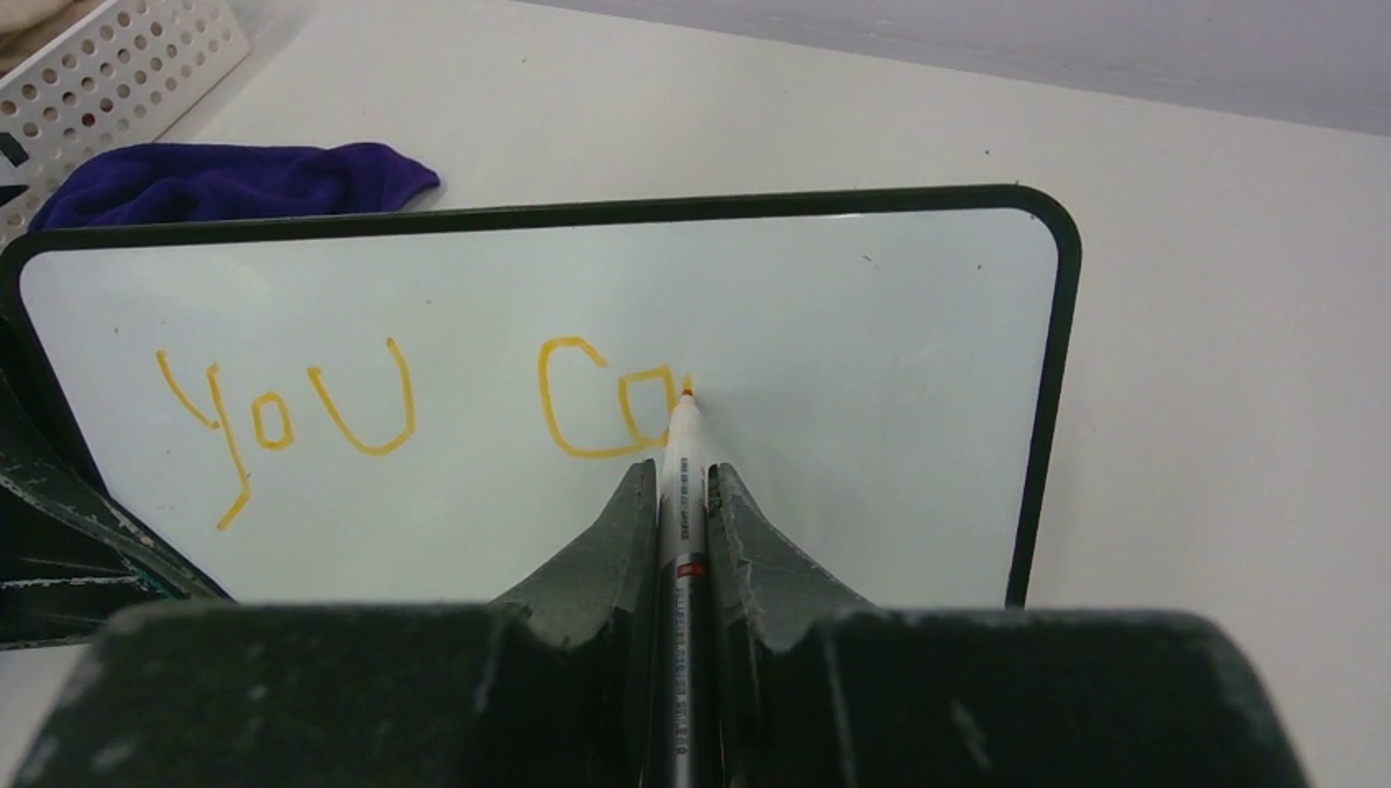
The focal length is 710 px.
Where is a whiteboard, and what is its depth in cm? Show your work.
Location: (364, 398)
Opposite edges: (72, 426), (1055, 395)
Size in the image = sqrt((1055 - 72)^2 + (426 - 395)^2) = 983 px
Real size ≈ 29.3 cm
Distance = focal length * real size / size in the image = 710 * 29.3 / 983 = 21.2 cm
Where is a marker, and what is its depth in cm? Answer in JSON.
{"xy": [683, 755], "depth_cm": 8.1}
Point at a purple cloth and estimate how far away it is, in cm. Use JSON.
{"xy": [360, 187], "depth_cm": 44.0}
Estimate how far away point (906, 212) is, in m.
0.178
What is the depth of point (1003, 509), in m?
0.201
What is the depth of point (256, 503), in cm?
22.1
